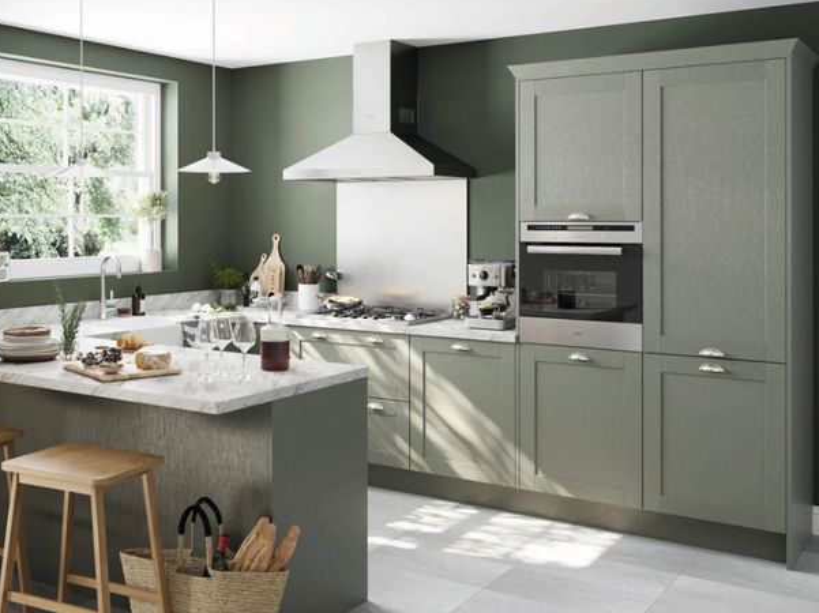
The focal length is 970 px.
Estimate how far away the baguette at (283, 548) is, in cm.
315.4
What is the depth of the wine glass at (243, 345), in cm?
336.5
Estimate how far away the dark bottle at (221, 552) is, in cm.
317.4
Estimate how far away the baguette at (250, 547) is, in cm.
315.6
